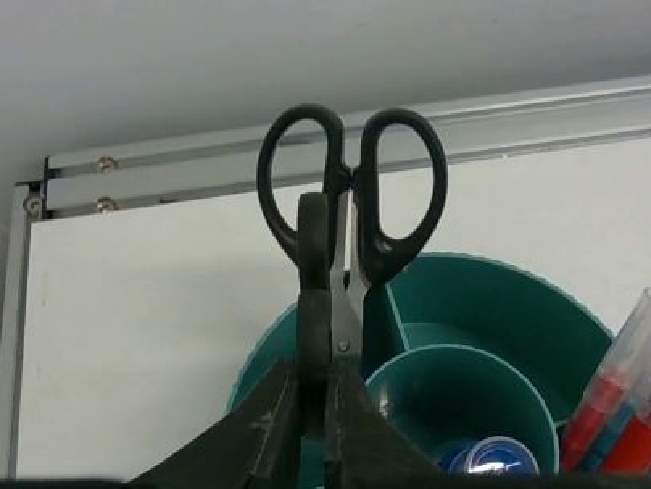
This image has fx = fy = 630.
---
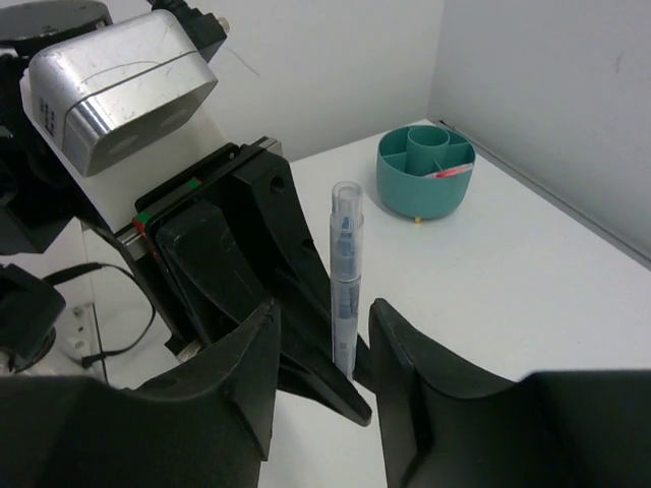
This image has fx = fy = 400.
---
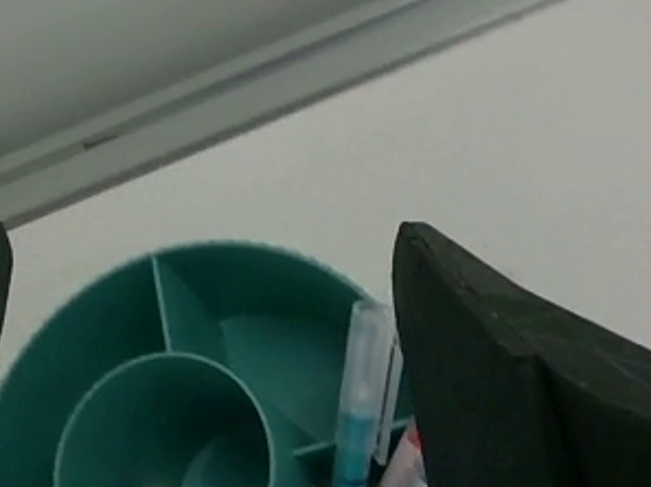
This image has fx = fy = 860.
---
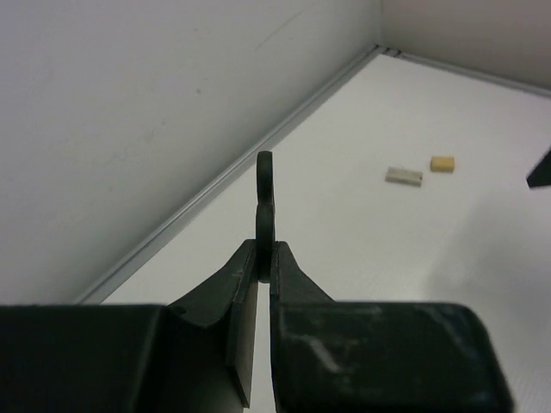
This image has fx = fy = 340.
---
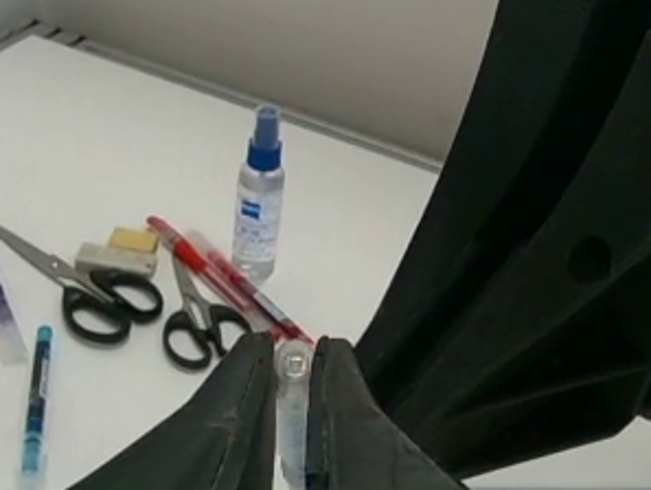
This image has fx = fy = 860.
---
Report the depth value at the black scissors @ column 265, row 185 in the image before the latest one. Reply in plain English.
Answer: It's about 0.143 metres away.
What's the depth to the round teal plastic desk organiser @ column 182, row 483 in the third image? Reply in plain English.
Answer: About 0.313 metres.
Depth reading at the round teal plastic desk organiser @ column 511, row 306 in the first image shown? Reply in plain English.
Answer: The depth is 0.236 metres.
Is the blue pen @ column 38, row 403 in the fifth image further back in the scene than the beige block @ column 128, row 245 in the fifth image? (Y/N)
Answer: N
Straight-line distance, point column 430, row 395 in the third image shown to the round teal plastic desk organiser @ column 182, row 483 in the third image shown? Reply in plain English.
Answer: My estimate is 0.206 metres.
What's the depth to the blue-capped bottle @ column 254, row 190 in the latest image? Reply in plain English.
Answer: About 0.570 metres.
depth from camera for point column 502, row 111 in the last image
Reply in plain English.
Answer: It's roughly 0.166 metres from the lens.
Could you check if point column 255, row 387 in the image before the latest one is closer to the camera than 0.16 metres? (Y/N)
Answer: N
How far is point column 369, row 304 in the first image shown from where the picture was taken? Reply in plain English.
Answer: Depth: 0.230 metres.
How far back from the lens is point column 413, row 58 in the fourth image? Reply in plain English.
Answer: 0.745 metres or so.
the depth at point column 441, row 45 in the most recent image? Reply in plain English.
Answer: It's roughly 0.796 metres from the lens.
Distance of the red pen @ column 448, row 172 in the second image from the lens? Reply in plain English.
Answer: The depth is 0.556 metres.
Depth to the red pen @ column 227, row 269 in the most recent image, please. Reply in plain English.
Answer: Roughly 0.612 metres.
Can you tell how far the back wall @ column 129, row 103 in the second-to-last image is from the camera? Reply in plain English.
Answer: Maybe 0.471 metres.
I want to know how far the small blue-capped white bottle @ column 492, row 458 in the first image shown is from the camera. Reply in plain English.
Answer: About 0.143 metres.
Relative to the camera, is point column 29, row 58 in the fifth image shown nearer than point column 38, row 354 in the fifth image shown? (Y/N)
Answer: N
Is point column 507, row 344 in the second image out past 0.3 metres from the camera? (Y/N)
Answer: Y
